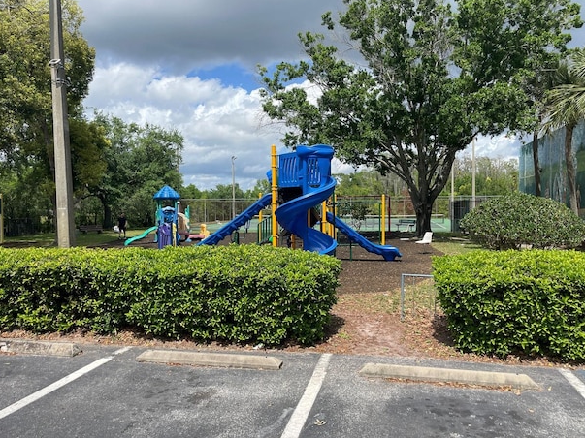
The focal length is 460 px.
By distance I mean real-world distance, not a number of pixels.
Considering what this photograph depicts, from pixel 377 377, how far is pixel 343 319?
1.97m

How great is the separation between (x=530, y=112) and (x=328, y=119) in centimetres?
843

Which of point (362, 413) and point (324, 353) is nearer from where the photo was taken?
point (362, 413)

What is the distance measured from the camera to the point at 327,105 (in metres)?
21.1

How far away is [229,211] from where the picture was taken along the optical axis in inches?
1479

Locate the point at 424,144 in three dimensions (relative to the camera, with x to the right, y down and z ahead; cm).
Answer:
(652, -367, 2254)

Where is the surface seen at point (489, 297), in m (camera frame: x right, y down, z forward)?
(2.01, 0.80, 4.65)

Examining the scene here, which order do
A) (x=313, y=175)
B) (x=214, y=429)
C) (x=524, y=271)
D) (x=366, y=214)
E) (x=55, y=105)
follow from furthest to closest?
(x=366, y=214) → (x=313, y=175) → (x=55, y=105) → (x=524, y=271) → (x=214, y=429)

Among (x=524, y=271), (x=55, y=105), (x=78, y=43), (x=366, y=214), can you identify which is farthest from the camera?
(x=366, y=214)

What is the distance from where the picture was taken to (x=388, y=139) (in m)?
21.8

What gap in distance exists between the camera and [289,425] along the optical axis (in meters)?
3.39

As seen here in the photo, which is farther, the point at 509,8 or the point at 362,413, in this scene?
the point at 509,8

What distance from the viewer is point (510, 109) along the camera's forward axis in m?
18.4

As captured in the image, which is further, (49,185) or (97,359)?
(49,185)

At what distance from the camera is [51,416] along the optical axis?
359 centimetres

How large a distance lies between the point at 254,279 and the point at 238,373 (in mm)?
1001

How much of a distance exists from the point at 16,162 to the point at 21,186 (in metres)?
8.03

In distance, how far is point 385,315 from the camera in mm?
6475

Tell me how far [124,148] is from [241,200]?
1343 centimetres

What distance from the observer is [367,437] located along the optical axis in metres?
3.22

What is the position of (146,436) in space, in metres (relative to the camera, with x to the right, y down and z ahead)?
(-1.06, 1.57, 3.27)

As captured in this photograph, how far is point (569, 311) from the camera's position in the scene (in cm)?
452

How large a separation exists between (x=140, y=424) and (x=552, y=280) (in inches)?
158
